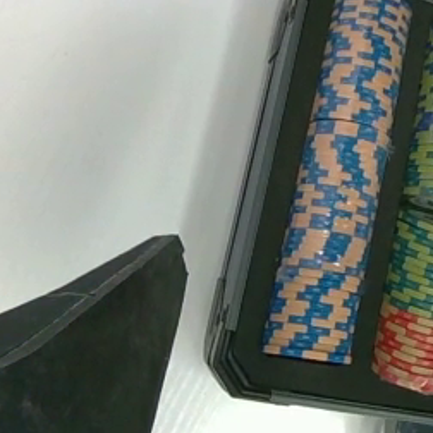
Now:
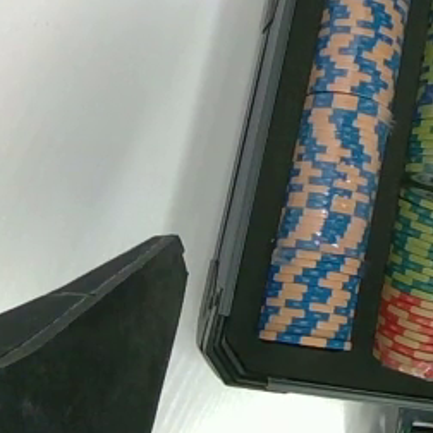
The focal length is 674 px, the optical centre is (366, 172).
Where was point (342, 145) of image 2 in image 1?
[343, 169]
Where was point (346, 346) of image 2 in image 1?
[346, 360]
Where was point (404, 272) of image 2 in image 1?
[402, 290]
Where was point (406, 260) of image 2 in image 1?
[404, 278]
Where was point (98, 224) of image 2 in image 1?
[111, 243]
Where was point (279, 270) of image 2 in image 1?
[282, 287]
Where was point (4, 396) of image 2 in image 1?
on the gripper
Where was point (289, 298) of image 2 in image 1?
[292, 313]
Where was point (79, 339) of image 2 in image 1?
on the gripper
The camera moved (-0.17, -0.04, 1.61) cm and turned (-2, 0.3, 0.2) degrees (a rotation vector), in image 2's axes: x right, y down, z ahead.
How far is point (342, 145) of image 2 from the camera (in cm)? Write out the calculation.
Same point in image 1: (343, 169)
Lens distortion: small
Without the rotation = (343, 169) rotated by (2, -0.3, -0.2) degrees = (339, 146)
Shift in x = 339 − 342 = -3 px, too small to triangulate
Depth by eye ≈ 27.9 cm
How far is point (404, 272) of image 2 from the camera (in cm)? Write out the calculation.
Same point in image 1: (402, 290)
Lens distortion: small
Without the rotation = (402, 290) rotated by (2, -0.3, -0.2) degrees = (399, 266)
Shift in y = 266 − 272 = -6 px, too small to triangulate
Depth by eye ≈ 29.0 cm
